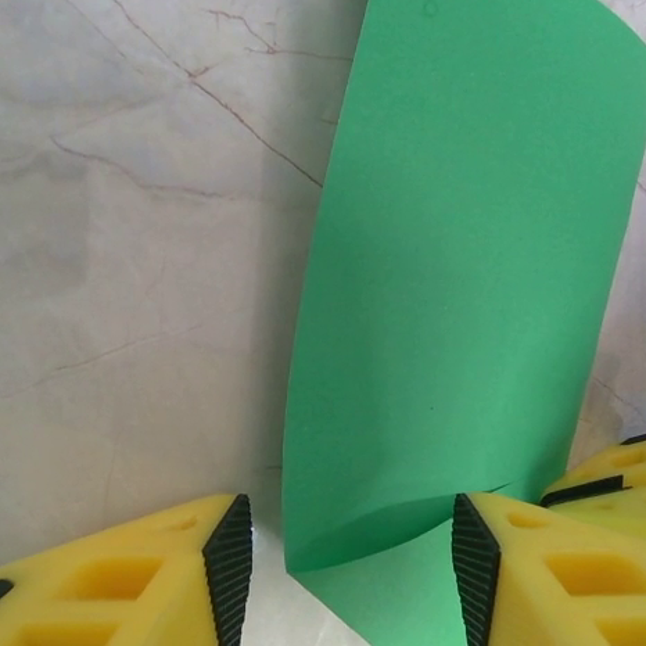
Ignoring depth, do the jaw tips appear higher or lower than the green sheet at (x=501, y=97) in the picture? lower
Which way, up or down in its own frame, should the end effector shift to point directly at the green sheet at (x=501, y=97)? up
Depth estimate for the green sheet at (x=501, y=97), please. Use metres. 0.113
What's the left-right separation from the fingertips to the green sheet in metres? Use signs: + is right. 0.031
